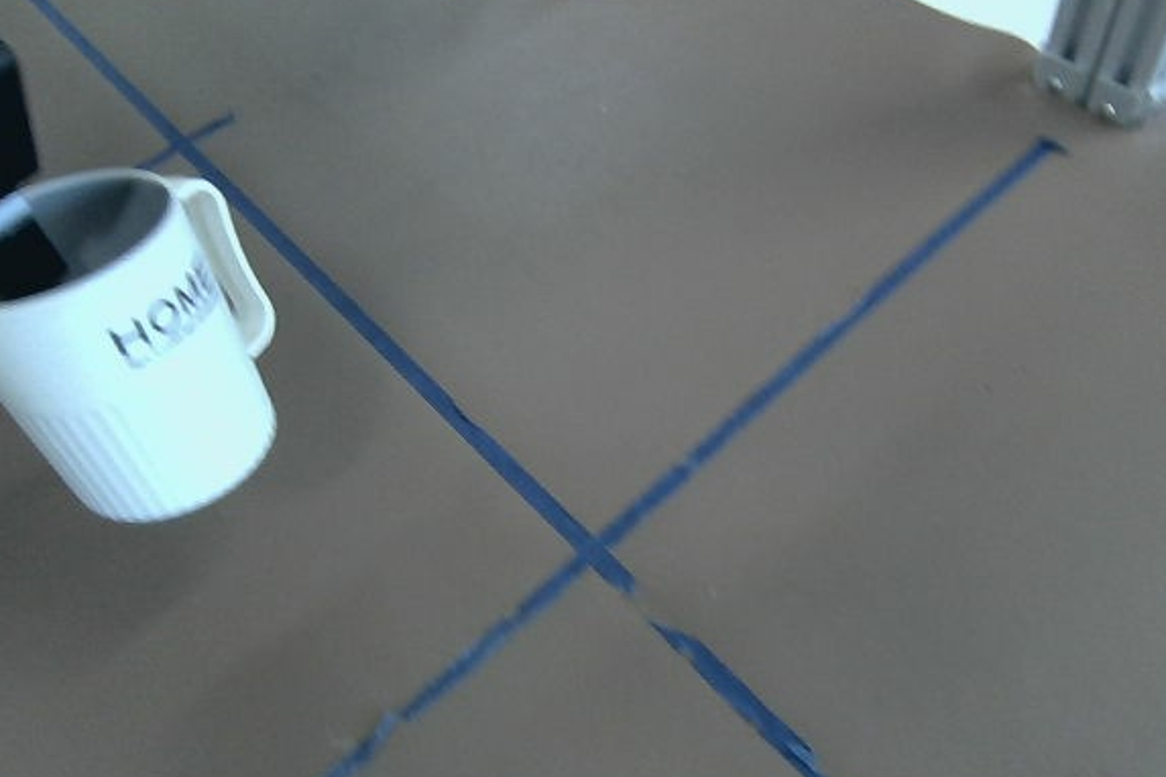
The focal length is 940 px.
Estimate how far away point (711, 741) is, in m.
0.366
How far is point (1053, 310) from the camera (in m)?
0.463
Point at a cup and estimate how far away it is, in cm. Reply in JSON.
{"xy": [121, 367], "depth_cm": 31.4}
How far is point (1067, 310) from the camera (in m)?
0.462
